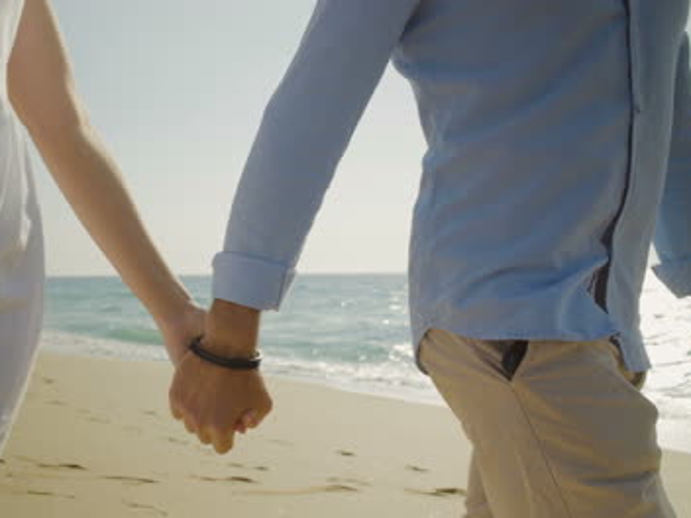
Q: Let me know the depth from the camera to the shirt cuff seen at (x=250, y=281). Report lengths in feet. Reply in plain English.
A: In camera coordinates, the shirt cuff seen at (x=250, y=281) has a depth of 4 feet.
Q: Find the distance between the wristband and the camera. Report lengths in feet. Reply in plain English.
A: The distance from the camera to the wristband is 4 feet.
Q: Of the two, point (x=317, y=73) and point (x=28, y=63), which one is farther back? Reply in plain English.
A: Measured from the camera, the farther of point (x=317, y=73) and point (x=28, y=63) is point (x=317, y=73).
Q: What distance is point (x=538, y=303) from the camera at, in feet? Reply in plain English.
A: Point (x=538, y=303) is at a depth of 4 feet.
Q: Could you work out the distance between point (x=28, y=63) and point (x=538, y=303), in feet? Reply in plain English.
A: Between point (x=28, y=63) and point (x=538, y=303), the distance is 2 feet.
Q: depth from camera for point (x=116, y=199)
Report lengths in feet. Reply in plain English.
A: The z-distance from the camera to point (x=116, y=199) is 4 feet.
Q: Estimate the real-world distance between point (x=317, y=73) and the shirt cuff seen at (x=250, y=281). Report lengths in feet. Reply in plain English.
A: The estimated distance from the shirt cuff seen at (x=250, y=281) to point (x=317, y=73) is 1 foot.
